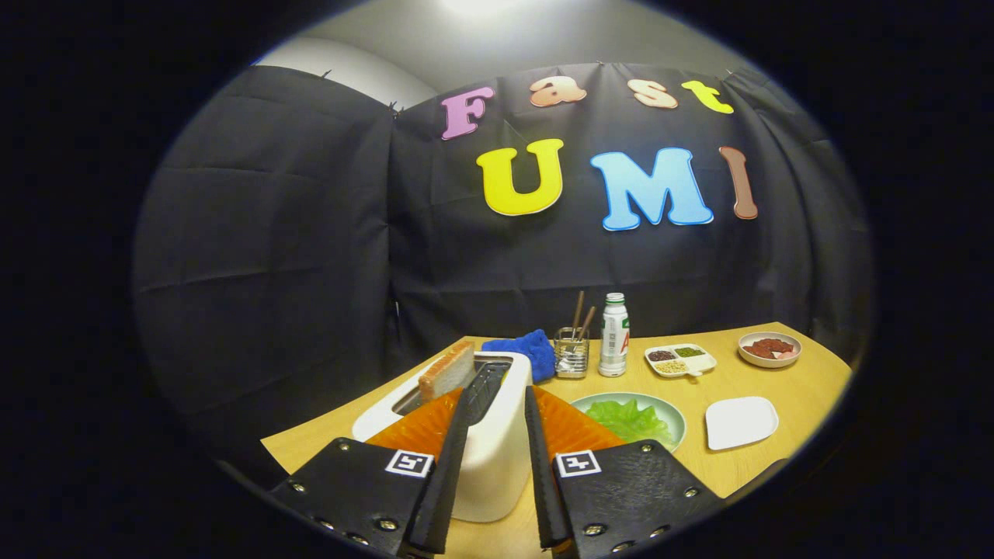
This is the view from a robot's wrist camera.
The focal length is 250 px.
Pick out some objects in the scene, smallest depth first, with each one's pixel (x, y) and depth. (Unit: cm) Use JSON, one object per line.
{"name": "green plate", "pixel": [676, 423], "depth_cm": 25.1}
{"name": "green lettuce", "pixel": [630, 423], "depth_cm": 28.8}
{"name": "white divided dish", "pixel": [696, 366], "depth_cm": 42.3}
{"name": "white bottle", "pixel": [615, 323], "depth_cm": 47.2}
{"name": "metal utensil holder", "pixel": [571, 353], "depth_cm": 52.2}
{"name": "blue cloth", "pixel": [536, 345], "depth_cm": 56.6}
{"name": "blue letter M", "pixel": [672, 175], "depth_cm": 58.2}
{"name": "yellow letter U", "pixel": [500, 195], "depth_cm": 80.7}

